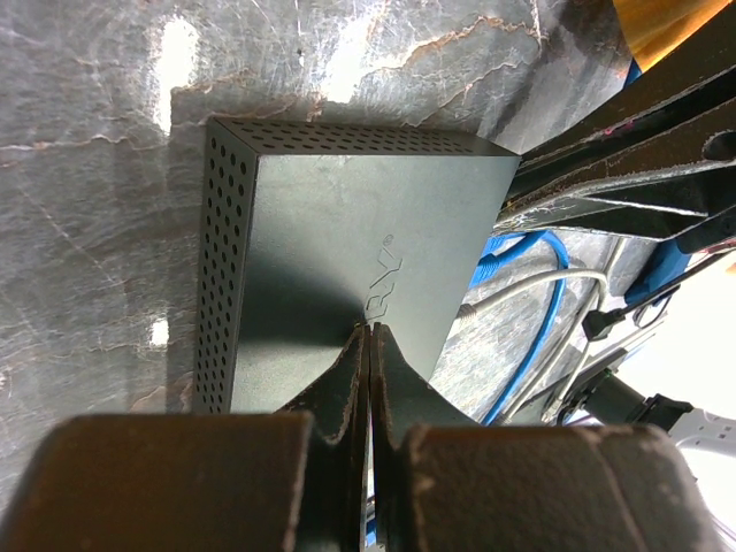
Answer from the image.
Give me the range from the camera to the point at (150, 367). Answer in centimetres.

13.4 cm

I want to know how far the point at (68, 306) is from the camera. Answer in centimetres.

10.8 cm

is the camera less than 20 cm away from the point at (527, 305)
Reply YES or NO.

NO

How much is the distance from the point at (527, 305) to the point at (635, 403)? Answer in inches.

14.4 in

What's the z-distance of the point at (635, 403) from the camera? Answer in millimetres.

565 mm

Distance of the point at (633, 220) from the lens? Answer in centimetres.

18.2 cm

